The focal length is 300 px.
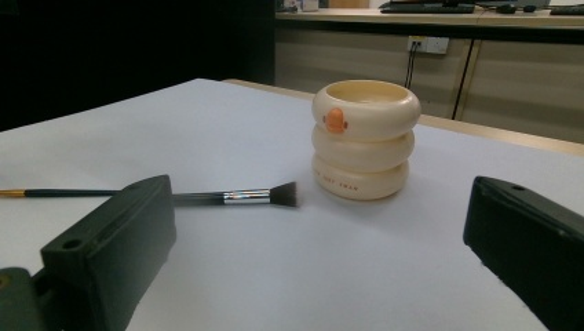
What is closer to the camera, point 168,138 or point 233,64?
point 168,138

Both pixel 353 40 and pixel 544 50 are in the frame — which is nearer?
pixel 544 50

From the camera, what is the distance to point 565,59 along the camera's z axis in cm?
113.8

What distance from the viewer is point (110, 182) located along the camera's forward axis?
34.1 centimetres

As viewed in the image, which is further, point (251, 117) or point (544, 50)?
point (544, 50)

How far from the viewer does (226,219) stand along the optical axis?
27.9 centimetres

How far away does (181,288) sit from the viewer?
215 millimetres

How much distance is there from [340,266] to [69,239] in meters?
0.20

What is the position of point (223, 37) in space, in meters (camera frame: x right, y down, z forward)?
(-0.267, -0.497, 1.174)

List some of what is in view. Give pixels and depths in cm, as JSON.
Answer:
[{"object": "cup", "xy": [365, 138], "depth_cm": 25.9}]

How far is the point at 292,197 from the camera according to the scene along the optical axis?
28.8 centimetres

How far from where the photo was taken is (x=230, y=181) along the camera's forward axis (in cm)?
33.6

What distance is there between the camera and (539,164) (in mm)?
349

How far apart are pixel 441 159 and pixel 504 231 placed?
0.32m

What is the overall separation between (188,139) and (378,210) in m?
0.29

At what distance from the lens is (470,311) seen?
7.59 inches

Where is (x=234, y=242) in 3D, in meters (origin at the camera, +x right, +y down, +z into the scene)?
(-0.048, 0.066, 0.254)

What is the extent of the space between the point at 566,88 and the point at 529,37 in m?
0.46
